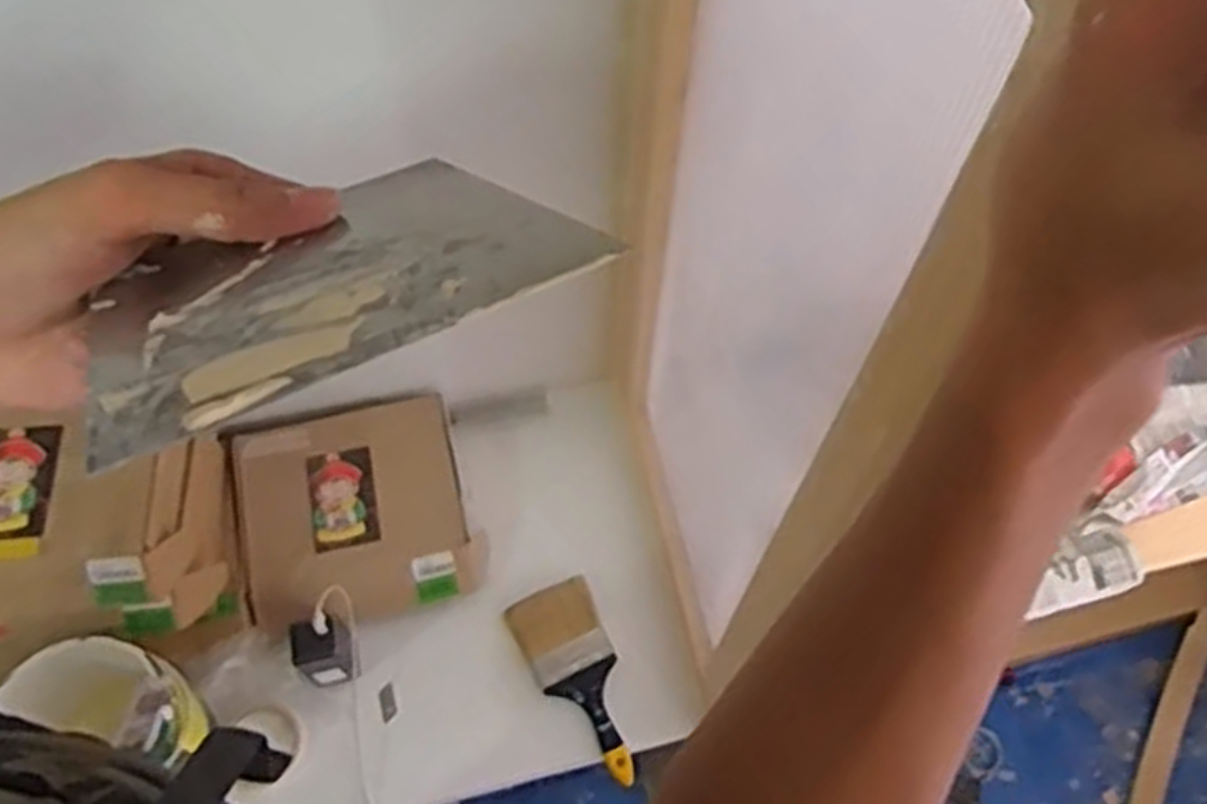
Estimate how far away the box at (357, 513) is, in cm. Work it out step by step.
Opposite edges: (245, 595), (487, 540)
Physical size ≈ 32.3 cm
Size in the image = √((487 - 245)² + (595 - 540)²) = 248 px
Focal length ≈ 1010 px
Depth = focal length · physical size / size in the image = 1010 · 32.3 / 248 = 131.5 cm
